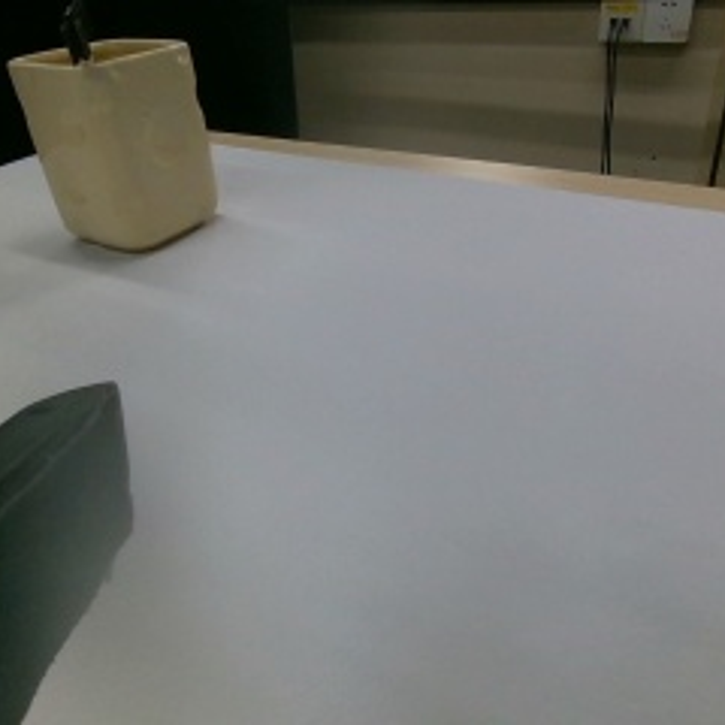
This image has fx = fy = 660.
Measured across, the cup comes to 96 mm.
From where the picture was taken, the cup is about 352 mm away.
